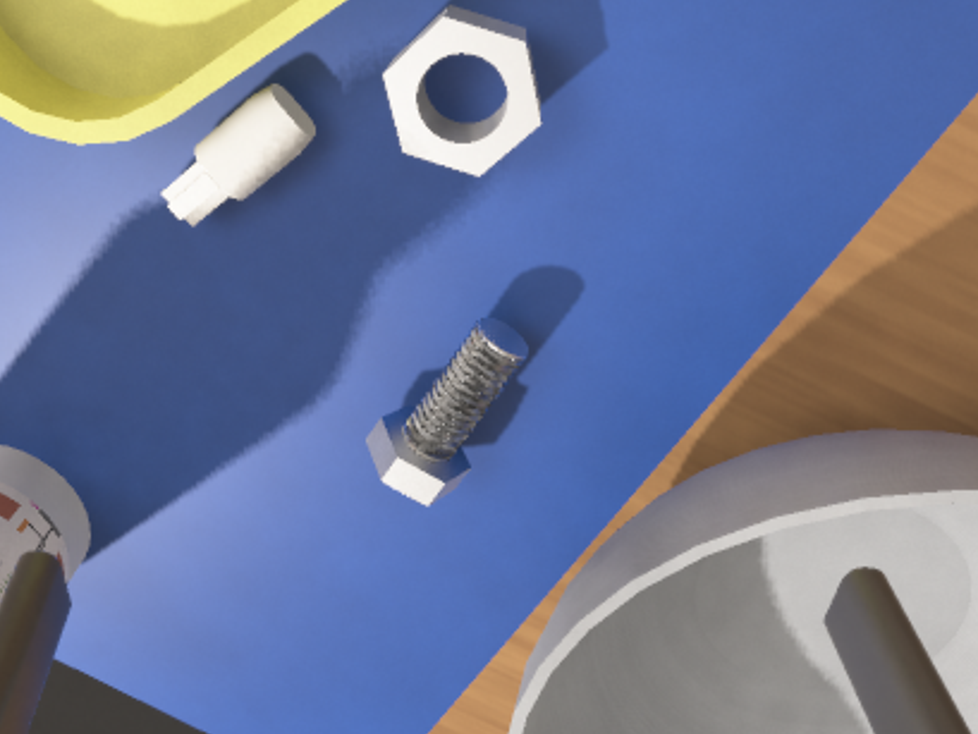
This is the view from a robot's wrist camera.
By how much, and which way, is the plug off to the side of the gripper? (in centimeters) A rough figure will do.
Left 4 cm.
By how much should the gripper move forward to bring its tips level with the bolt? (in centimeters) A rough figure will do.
Approx. 9 cm.
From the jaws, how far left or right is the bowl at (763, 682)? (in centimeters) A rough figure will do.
Right 11 cm.
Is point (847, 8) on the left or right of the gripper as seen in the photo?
Right.
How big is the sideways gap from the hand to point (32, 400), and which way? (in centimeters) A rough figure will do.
Left 12 cm.
